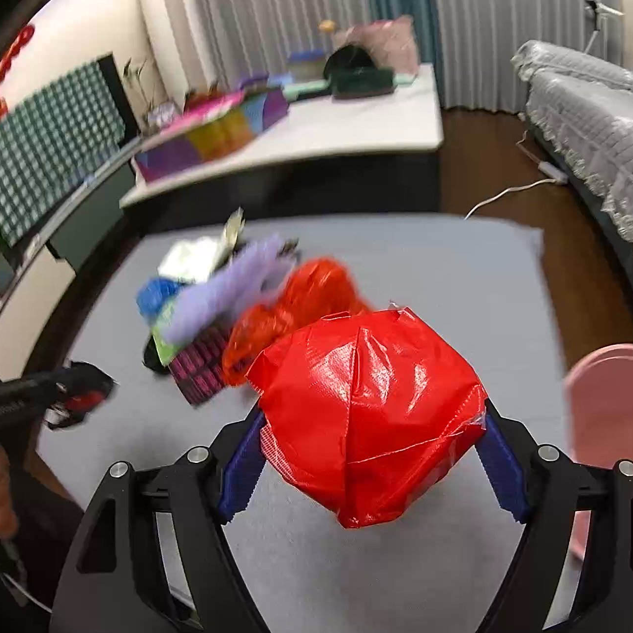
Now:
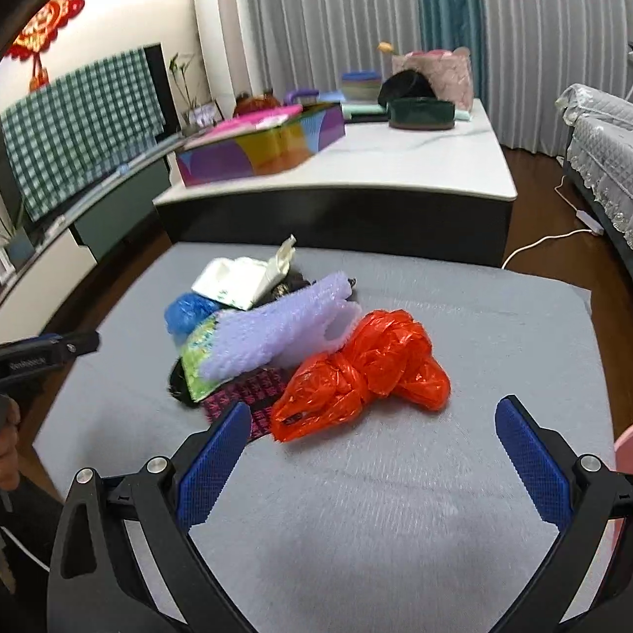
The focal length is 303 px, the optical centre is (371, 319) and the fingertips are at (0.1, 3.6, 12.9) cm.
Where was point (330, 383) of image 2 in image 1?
[266, 328]
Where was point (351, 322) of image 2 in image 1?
[286, 275]
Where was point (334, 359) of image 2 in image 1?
[271, 308]
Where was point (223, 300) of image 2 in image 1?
[185, 278]
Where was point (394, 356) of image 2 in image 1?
[317, 296]
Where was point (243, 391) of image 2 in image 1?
[201, 349]
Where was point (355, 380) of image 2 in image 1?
[289, 323]
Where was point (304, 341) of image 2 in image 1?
[246, 298]
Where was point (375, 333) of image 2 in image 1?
[302, 280]
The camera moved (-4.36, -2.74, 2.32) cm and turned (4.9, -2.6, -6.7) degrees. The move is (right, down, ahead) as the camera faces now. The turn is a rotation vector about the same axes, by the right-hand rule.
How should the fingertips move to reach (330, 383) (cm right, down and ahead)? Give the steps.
In image 1: (266, 328)
Lens distortion: too large to triangulate
Estimated depth ≈ 20.8 cm
Right of the camera = (x - centre x) * depth / focal length = (330 - 371) * 20.8 / 303 = -2.8 cm
Down from the camera = (y - centre y) * depth / focal length = (383 - 319) * 20.8 / 303 = 4.4 cm
From the fingertips = (right, down, depth) - fingertips = (-2.8, 4.4, 20.8) - (0.1, 3.6, 12.9) = (-2.9, 0.8, 7.9) cm
Is that point where the fingertips would close? no
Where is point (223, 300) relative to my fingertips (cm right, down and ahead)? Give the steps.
In image 1: (185, 278)
Lens distortion: too large to triangulate
Estimated depth ≈ 32.2 cm
Right of the camera ≈ -17.4 cm
Down from the camera ≈ -2.2 cm
From the fingertips = (right, down, depth) - fingertips = (-17.4, -2.2, 32.2) - (0.1, 3.6, 12.9) = (-17.5, -5.8, 19.3) cm
Is that point where the fingertips would close? no
